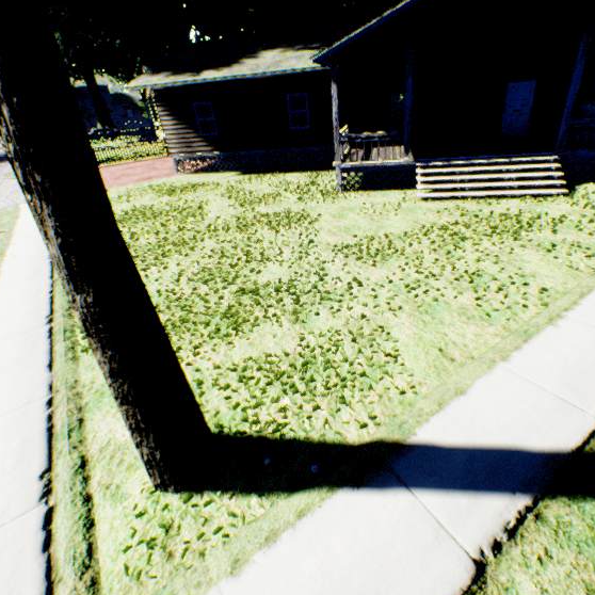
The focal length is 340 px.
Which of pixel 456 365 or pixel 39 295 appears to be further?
pixel 39 295

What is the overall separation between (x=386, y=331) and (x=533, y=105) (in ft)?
50.3

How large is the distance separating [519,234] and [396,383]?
239 inches

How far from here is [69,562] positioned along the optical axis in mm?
3232

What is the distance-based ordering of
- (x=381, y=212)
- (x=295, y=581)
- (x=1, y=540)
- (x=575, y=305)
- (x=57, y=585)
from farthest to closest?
1. (x=381, y=212)
2. (x=575, y=305)
3. (x=1, y=540)
4. (x=57, y=585)
5. (x=295, y=581)

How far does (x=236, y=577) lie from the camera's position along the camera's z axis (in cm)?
297

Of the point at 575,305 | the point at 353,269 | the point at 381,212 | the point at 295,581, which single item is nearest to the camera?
the point at 295,581

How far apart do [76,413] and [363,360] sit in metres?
3.97

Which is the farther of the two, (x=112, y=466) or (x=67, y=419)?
(x=67, y=419)

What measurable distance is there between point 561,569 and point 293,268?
6330 millimetres

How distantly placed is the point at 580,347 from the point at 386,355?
2.69 metres

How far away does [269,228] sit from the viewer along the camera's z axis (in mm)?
10336

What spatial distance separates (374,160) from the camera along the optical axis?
40.6 feet

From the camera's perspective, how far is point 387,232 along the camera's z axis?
30.0 ft

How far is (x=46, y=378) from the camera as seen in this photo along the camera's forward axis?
17.8 feet

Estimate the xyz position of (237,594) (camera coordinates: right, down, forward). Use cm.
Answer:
(-47, 235, 287)

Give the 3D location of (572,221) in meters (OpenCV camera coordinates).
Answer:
(7.11, -1.98, 8.36)

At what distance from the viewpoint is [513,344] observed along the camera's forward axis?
4.82 m

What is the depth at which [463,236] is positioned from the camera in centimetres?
834

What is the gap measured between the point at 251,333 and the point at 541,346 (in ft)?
14.6

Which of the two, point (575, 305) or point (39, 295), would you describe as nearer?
point (575, 305)

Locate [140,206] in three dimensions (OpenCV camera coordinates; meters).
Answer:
(-6.48, -3.83, 14.34)

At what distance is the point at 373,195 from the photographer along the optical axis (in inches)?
488
